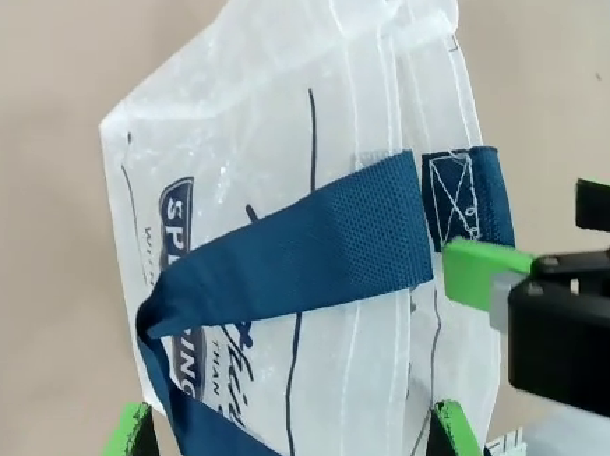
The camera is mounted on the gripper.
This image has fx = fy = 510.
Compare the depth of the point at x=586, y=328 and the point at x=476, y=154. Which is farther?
the point at x=476, y=154
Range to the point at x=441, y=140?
15.5 cm
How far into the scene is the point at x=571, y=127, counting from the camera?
56.6 cm
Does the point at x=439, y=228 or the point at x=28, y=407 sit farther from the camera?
the point at x=28, y=407
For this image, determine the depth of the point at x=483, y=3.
49.3 cm
